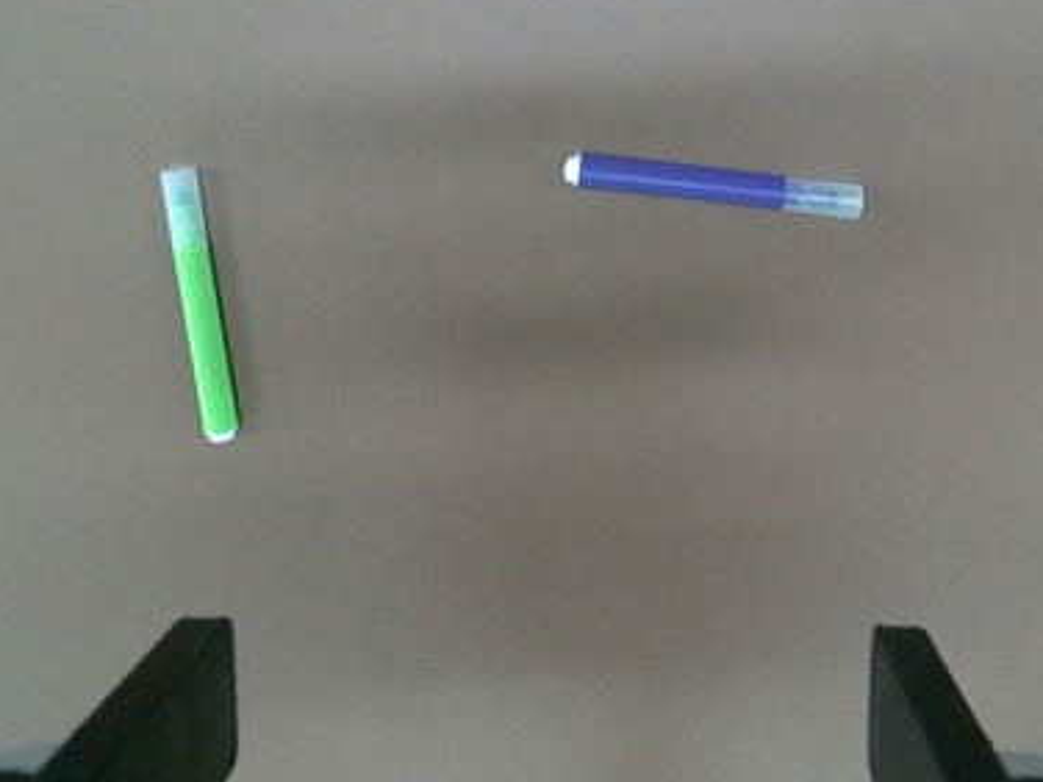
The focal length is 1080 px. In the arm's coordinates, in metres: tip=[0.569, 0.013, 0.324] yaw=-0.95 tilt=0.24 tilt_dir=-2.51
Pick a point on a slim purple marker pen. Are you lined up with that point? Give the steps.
Slim purple marker pen: pixel (600, 173)
Going straight down, the gripper lands at: (597, 143)
Gap right in the image: about 0.001 m
Gap up in the image: about -0.013 m
Image right, in the arm's axes = (cos(yaw), sin(yaw)) = (cos(-0.95), sin(-0.95)) = (0.582, -0.813)
Image up, in the arm's axes = (-sin(yaw), cos(yaw)) = (0.813, 0.582)
Move = gap right * image right + gap up * image up = 0.001 * (0.582, -0.813) + (-0.013) * (0.813, 0.582) = (-0.010, -0.008) m
New position = tip + move = (0.569, 0.013) + (-0.010, -0.008) = (0.559, 0.005) m
Distance to move = sqrt((-0.010)^2 + (-0.008)^2) = 0.013 m
Lined up (within 0.02 m)? 0.013 < 0.02, so yes
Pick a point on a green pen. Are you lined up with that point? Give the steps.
Green pen: pixel (212, 370)
Going straight down, the gripper lands at: (597, 143)
Gap right in the image: about -0.183 m
Gap up in the image: about -0.104 m
Image right, in the arm's axes = (cos(yaw), sin(yaw)) = (cos(-0.95), sin(-0.95)) = (0.582, -0.813)
Image up, in the arm's axes = (-sin(yaw), cos(yaw)) = (0.813, 0.582)
Move = gap right * image right + gap up * image up = -0.183 * (0.582, -0.813) + (-0.104) * (0.813, 0.582) = (-0.191, 0.088) m
New position = tip + move = (0.569, 0.013) + (-0.191, 0.088) = (0.378, 0.101) m
Distance to move = sqrt((-0.191)^2 + 0.088^2) = 0.210 m
Lined up (within 0.02 m)? 0.210 >= 0.02, so no
